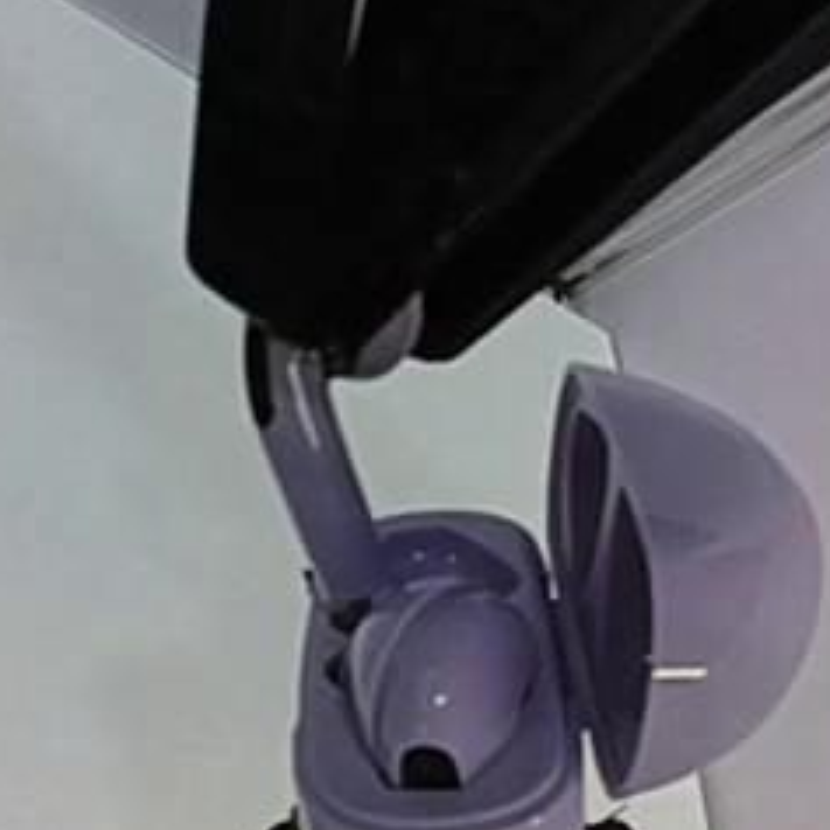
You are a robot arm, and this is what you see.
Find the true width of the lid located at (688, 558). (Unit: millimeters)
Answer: 20 millimeters
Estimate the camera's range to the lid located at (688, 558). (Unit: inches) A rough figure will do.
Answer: 3 inches
